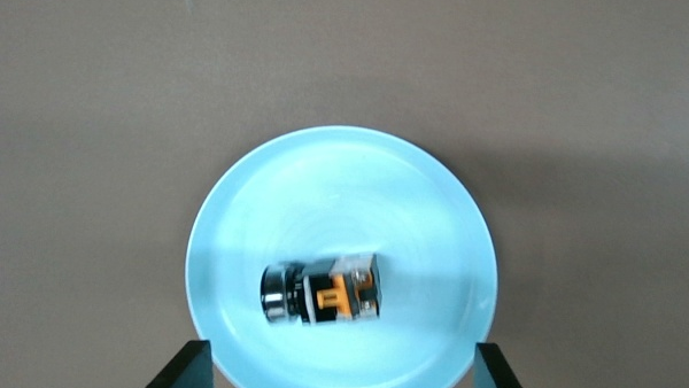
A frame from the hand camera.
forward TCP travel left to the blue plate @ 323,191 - 11cm.
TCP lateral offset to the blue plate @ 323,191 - Left 2cm.
